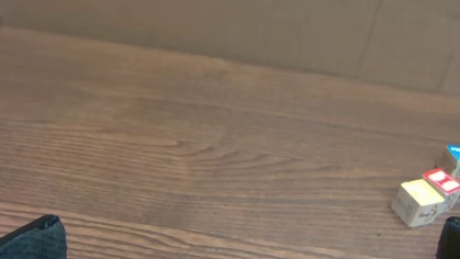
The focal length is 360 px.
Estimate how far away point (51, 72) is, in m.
0.498
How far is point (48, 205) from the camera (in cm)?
29.8
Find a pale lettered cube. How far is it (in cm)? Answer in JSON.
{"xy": [417, 202], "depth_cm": 32.1}
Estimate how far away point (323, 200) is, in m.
0.348
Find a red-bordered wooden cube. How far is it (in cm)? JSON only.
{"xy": [447, 184], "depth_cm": 34.7}
